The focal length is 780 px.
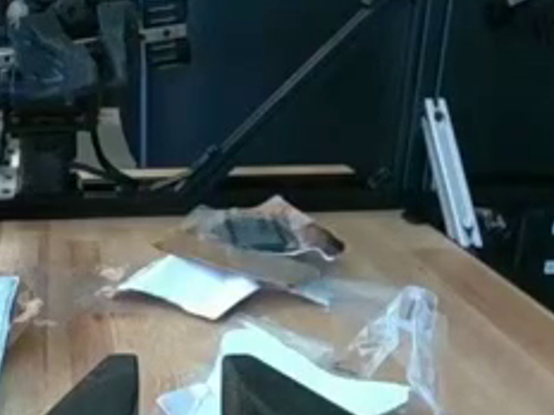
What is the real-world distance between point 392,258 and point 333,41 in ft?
0.725

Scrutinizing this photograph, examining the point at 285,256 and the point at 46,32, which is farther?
the point at 285,256

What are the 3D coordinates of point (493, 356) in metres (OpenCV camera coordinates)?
(0.132, 0.095, 0.519)

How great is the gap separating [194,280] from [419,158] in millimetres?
320

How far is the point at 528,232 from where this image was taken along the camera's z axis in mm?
872

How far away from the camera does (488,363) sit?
0.508 meters

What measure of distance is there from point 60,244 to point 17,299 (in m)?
0.136

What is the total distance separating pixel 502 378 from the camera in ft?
1.616

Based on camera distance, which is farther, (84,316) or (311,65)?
(311,65)

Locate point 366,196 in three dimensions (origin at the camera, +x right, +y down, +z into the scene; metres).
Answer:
(0.083, -0.010, 0.798)

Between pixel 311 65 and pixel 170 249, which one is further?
pixel 311 65

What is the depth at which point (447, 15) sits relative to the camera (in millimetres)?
775

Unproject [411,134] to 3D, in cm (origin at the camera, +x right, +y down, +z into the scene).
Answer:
(12.5, -6.9, 79.6)

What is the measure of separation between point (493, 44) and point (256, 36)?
1.792ft

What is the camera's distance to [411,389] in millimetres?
452

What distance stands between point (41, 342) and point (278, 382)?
420mm

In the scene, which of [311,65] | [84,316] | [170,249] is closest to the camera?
[84,316]

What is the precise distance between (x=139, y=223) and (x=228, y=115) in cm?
62.9

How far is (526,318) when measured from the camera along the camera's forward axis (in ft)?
1.883

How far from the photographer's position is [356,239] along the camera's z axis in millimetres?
711

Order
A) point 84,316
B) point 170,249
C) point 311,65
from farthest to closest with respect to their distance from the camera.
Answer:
point 311,65 → point 170,249 → point 84,316

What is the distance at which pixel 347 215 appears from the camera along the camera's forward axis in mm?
770

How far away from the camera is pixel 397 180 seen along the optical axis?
81.3 cm
